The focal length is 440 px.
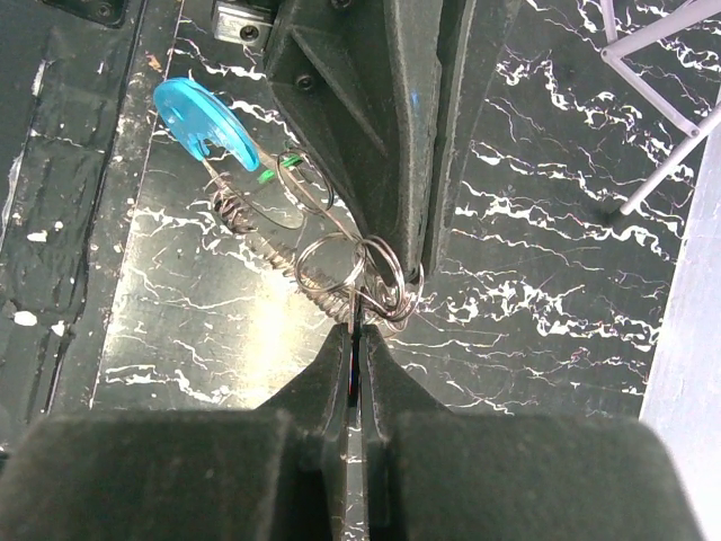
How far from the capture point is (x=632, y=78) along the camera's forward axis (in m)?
0.491

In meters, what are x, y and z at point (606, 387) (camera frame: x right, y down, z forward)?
(0.345, 0.157, 0.615)

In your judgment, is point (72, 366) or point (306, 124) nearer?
point (306, 124)

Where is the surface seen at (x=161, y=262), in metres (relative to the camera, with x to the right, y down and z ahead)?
(-0.196, -0.013, 0.432)

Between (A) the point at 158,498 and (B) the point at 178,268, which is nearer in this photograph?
(A) the point at 158,498

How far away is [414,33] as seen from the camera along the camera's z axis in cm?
10.2

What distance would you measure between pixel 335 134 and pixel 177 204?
1.112 ft

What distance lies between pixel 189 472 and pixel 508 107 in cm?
57.8

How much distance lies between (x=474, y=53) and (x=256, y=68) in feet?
1.272

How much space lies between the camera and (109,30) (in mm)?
405

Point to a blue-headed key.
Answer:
(207,118)

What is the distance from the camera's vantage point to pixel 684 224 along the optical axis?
2.076 feet

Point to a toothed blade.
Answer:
[231, 207]

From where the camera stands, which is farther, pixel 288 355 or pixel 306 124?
pixel 288 355

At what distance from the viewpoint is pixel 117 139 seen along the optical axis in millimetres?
417

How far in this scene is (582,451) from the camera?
3.1cm

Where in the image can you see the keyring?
(339, 264)

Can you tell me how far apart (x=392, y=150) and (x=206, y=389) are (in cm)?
40.6

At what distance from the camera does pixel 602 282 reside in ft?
1.958

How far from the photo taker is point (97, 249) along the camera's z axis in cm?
41.9
